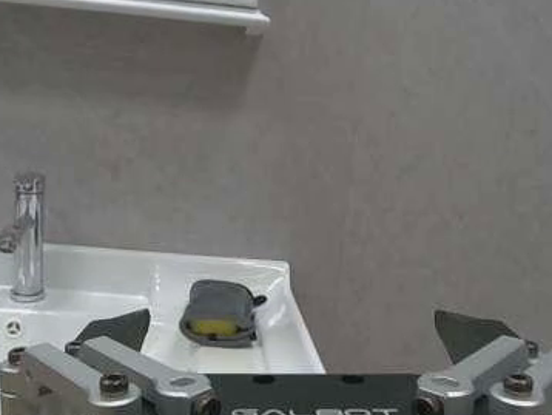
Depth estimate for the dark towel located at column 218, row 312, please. The dark towel located at column 218, row 312 sits about 81.7 centimeters away.
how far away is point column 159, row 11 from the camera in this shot Approximately 82.8 centimeters.
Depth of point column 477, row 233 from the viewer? Point column 477, row 233 sits about 104.1 centimeters away.
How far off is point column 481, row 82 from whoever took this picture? 99.6 centimeters or so.
